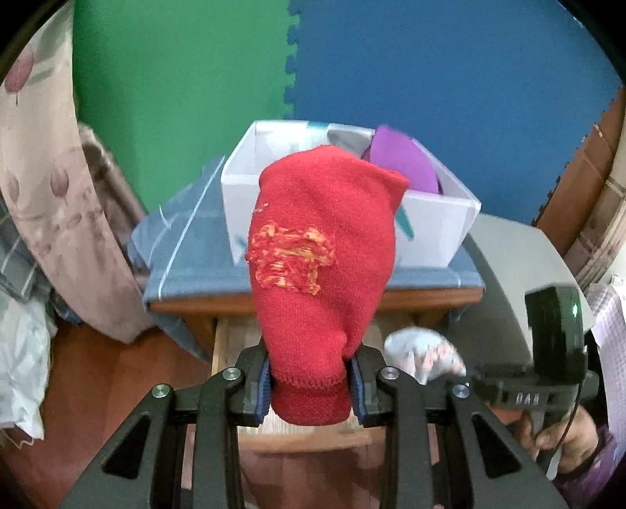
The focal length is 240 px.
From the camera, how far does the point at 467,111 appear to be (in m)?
0.428

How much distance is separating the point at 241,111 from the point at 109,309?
637 mm

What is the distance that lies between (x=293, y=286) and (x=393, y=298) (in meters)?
0.232

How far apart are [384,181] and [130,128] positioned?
70.7 cm

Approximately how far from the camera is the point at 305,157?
0.258 feet

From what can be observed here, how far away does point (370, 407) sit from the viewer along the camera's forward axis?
0.220ft

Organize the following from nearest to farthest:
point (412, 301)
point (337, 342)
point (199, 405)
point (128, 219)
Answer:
point (199, 405), point (337, 342), point (412, 301), point (128, 219)

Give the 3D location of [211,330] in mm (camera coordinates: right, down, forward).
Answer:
(-173, 112, 377)

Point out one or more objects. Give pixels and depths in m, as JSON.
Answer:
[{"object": "red knitted garment", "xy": [317, 251], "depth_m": 0.078}]

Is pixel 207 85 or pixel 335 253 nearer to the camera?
pixel 335 253

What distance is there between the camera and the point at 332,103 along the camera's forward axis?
0.457 m

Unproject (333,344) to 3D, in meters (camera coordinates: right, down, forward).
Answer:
(0.008, 0.029, 0.084)

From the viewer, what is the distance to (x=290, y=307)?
8.1 centimetres

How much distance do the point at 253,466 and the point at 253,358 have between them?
24.54 inches

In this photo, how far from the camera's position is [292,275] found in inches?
3.14

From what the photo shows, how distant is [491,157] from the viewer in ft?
1.696

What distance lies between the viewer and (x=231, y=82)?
1.315ft

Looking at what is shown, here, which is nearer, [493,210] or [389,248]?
[389,248]
